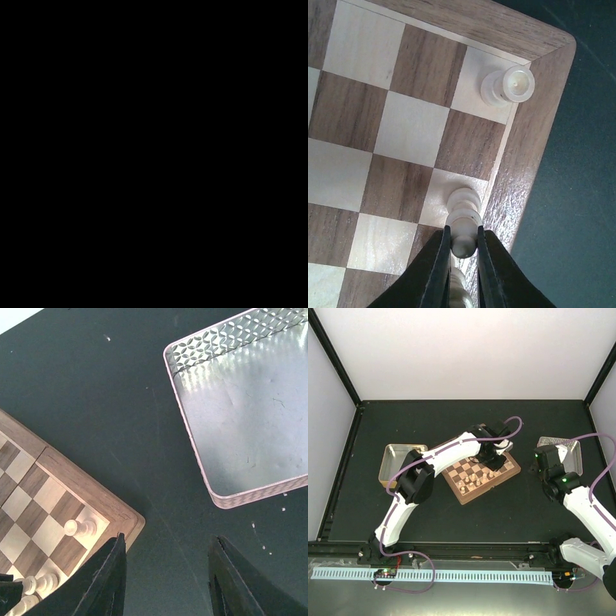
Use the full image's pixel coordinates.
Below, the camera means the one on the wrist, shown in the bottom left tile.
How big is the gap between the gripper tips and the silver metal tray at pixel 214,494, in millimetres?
~111 mm
